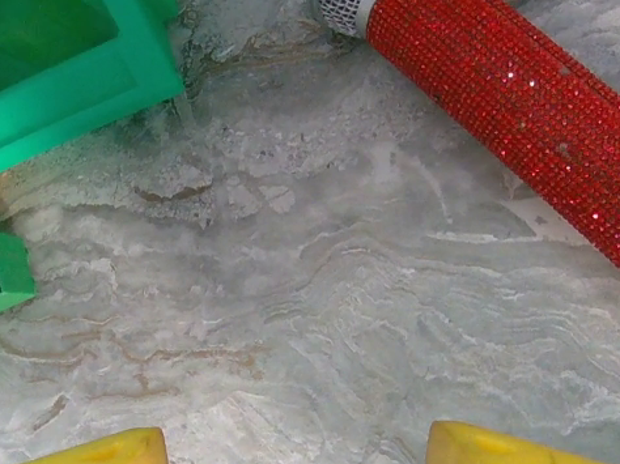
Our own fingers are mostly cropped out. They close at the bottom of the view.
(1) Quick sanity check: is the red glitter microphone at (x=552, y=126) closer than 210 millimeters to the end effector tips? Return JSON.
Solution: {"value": true}
